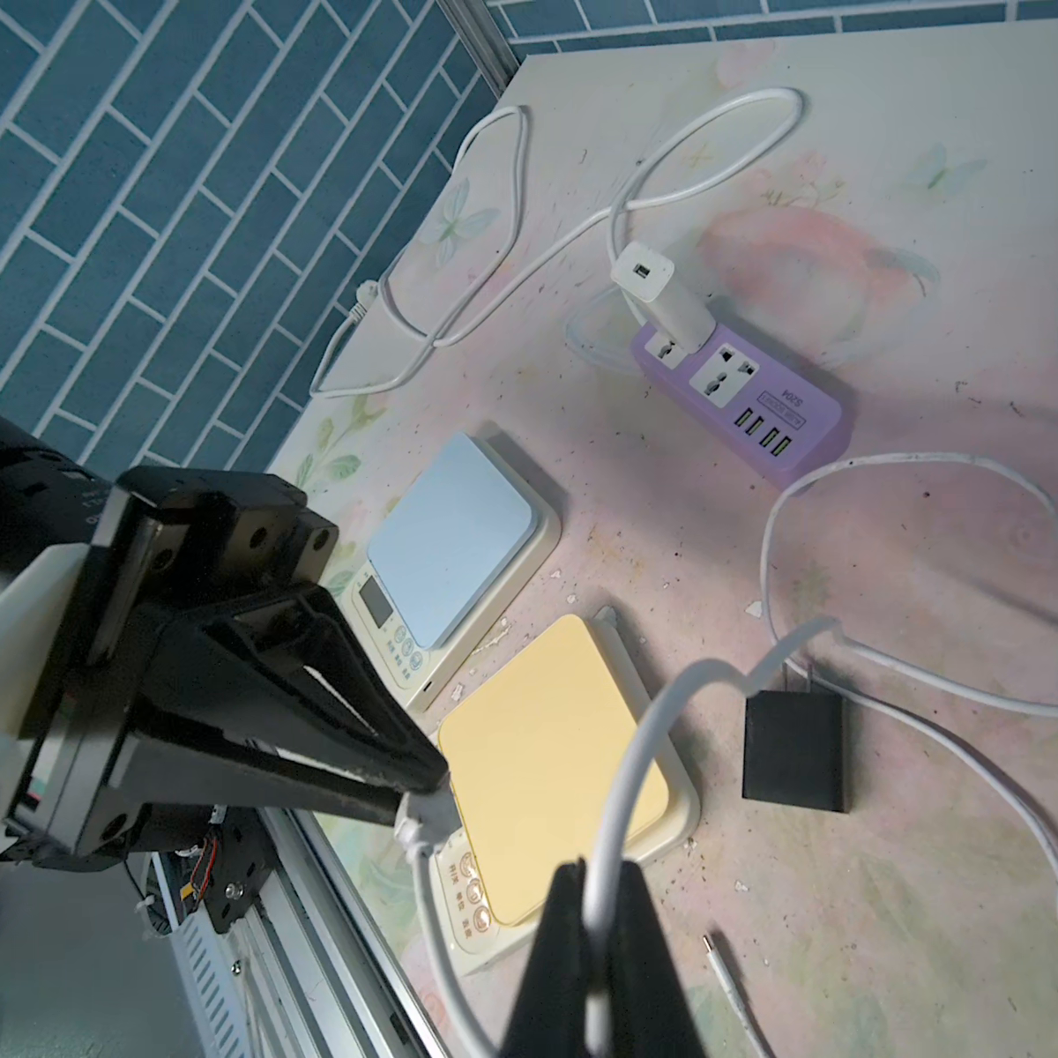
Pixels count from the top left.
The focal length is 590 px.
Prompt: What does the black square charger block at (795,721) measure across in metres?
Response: roughly 0.046 metres

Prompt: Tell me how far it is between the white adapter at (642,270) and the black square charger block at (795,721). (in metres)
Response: roughly 0.255 metres

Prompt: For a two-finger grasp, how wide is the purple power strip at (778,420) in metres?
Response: roughly 0.056 metres

